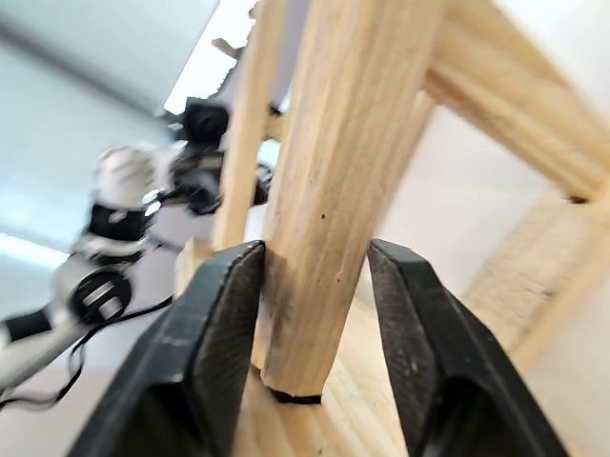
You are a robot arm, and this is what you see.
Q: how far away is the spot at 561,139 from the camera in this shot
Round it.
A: around 13cm
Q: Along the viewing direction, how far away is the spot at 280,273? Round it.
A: around 9cm
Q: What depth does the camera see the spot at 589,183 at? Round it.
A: around 14cm
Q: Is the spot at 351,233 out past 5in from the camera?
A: no
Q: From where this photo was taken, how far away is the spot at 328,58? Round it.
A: around 8cm
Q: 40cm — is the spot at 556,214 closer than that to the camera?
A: yes
